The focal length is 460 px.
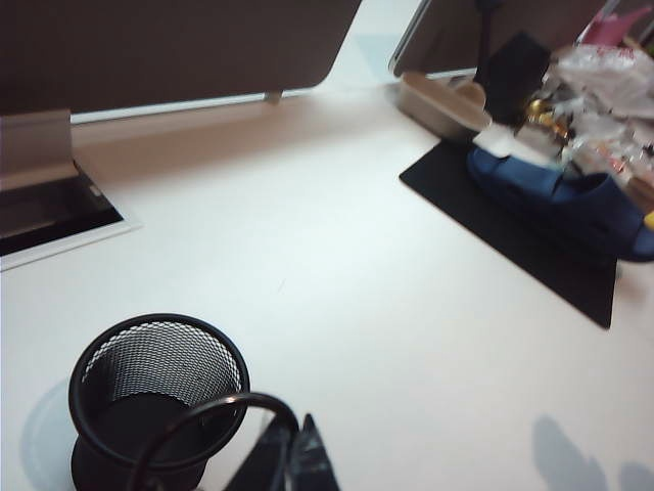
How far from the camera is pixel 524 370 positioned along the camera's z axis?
51.7 centimetres

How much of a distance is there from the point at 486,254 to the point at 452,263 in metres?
0.078

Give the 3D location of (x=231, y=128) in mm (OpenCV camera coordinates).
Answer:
(-138, -157, 615)

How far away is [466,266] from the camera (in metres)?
0.613

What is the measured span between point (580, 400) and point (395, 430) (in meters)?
0.252

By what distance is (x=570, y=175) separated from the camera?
0.941 meters

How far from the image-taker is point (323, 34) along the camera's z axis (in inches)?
25.71

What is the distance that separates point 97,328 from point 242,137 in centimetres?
33.3

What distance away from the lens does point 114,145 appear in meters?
0.506

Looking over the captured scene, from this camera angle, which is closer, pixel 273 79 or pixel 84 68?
pixel 84 68

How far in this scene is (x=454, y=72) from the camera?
1076 mm

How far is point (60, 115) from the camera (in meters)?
0.428

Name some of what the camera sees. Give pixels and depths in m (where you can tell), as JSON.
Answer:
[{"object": "black mat", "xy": [511, 240], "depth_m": 0.700}, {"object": "key ring", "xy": [205, 431]}, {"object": "basket", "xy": [158, 393], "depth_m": 0.335}]

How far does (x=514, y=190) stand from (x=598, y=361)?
0.283m

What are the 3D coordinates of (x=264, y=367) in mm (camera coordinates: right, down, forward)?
(-60, 102, 392)

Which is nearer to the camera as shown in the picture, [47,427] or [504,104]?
[47,427]

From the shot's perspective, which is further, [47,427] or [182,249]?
[182,249]

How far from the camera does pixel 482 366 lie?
495 millimetres
